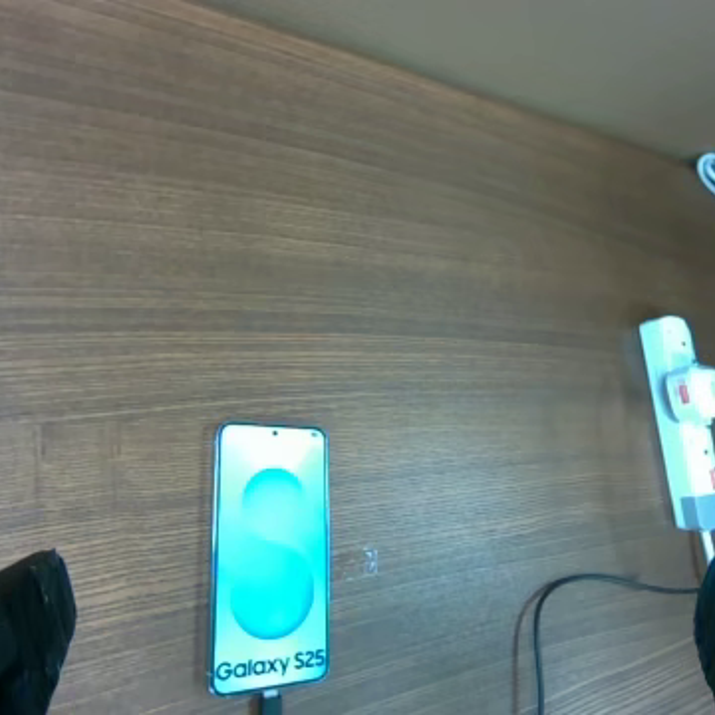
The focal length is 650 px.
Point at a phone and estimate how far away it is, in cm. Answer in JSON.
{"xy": [271, 549], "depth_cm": 36.7}
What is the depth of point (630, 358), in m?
0.62
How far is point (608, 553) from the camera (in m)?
0.54
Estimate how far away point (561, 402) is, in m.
0.55
